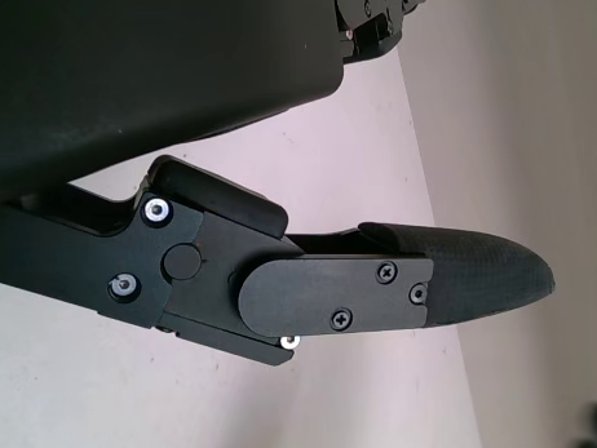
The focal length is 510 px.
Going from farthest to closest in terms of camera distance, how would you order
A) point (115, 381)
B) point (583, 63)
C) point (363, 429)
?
point (583, 63), point (363, 429), point (115, 381)

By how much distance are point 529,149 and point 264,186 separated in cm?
37.0

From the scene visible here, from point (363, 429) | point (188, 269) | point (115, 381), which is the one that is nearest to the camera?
point (188, 269)

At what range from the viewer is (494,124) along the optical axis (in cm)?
53.2

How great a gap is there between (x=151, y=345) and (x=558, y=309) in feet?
1.714

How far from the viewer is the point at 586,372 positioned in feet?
1.947

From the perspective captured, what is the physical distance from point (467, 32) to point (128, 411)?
0.480 m

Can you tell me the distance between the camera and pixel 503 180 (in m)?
0.548

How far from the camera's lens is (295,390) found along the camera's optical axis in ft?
0.905

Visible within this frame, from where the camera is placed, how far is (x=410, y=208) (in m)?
0.494

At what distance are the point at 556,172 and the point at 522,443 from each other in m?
0.353

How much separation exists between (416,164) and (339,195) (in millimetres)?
200

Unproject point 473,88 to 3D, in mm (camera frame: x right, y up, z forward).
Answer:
(184, 143, 525)

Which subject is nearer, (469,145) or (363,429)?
(363,429)

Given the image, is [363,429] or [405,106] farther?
[405,106]

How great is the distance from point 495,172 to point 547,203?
0.063 m

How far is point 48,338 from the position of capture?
15.8cm

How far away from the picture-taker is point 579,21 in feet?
1.552

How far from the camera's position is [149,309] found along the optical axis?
0.079 m

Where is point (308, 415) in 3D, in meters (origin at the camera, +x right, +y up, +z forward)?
(0.005, -0.106, 0.285)

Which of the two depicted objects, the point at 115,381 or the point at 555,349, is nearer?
the point at 115,381

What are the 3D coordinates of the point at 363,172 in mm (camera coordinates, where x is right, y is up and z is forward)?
(52, 41, 403)

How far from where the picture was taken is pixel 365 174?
406mm
